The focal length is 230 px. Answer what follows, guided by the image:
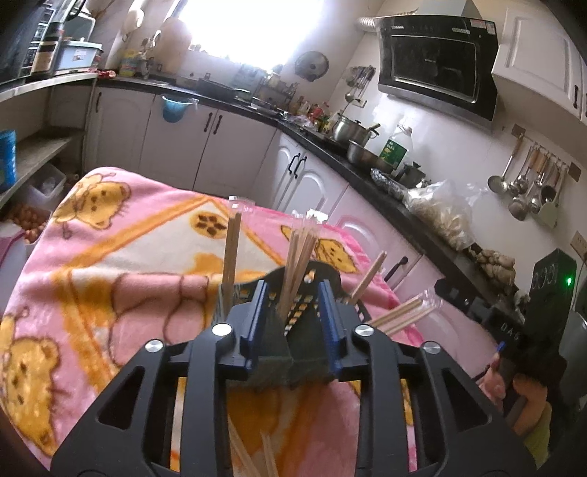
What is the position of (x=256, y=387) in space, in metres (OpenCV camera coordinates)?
(-0.043, 0.179, 0.218)

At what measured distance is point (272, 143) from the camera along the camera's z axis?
141.2cm

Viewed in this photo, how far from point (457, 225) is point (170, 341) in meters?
0.73

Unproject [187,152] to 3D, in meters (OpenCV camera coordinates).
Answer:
(-0.660, -0.506, 1.243)

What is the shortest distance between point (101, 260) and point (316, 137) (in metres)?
1.11

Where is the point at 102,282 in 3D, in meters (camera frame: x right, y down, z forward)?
(-0.252, 0.065, 0.215)

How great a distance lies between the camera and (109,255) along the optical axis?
0.867 ft

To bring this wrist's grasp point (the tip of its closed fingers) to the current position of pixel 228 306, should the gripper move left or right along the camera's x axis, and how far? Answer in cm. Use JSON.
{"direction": "left", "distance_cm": 5.7}

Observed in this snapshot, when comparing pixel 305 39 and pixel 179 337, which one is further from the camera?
pixel 305 39

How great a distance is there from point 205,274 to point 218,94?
135.8cm

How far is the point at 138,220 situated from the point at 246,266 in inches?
9.04

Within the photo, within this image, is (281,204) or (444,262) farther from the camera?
(281,204)

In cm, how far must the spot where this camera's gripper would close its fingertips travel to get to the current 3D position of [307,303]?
13.0

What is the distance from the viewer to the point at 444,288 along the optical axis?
176 mm

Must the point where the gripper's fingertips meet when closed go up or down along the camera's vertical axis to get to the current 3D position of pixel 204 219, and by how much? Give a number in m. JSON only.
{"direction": "up", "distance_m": 0.065}

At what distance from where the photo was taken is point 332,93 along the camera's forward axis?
1.80 meters

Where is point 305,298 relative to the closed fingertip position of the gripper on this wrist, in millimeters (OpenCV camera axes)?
(14, 36, 112)

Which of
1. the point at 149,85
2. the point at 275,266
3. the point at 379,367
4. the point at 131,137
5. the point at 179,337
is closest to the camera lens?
the point at 379,367

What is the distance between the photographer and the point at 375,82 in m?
1.40

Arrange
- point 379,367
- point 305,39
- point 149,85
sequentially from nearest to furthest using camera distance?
1. point 379,367
2. point 149,85
3. point 305,39

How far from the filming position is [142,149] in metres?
1.09

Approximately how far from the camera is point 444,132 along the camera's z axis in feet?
3.14

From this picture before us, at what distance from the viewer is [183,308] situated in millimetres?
273

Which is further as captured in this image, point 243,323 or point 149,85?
point 149,85

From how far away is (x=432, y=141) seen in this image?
102.8 centimetres

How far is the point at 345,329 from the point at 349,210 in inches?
29.16

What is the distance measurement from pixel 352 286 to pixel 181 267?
34.4cm
